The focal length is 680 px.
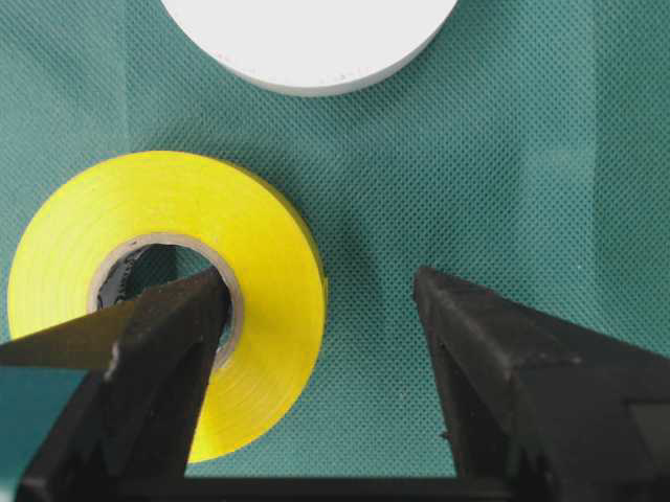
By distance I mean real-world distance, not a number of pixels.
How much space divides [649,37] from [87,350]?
0.146 metres

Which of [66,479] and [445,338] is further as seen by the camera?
[445,338]

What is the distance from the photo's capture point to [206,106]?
0.557 feet

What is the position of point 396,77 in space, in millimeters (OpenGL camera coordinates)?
(16, 45, -168)

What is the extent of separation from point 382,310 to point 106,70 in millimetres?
92

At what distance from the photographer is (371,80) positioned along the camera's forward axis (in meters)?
0.159

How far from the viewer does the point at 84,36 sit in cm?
16.9

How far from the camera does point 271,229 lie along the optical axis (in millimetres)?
154

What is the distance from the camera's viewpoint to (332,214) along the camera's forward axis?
6.76 inches

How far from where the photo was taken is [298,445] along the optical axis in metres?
0.178

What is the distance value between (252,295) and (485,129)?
70mm

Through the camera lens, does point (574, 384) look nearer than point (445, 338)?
Yes

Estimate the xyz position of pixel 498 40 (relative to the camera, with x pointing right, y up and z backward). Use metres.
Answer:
(0.041, 0.054, -0.166)

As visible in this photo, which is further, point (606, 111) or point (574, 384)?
point (606, 111)

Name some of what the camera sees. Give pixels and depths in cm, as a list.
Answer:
- yellow roll [242,303]: 15.5 cm

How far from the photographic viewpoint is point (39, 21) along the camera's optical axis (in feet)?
0.555

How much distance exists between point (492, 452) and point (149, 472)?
0.190ft

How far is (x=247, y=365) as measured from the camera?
0.156m
